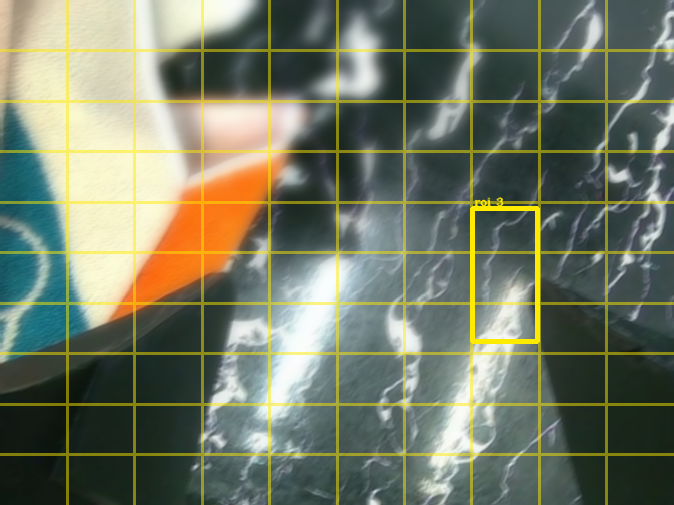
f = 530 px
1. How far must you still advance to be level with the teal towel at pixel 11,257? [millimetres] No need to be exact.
35 mm.
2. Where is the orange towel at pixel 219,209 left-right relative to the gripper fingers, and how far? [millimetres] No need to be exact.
Left 71 mm.
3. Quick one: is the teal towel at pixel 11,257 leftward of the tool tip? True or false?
True.
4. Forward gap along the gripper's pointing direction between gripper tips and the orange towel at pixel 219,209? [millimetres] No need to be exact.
66 mm.
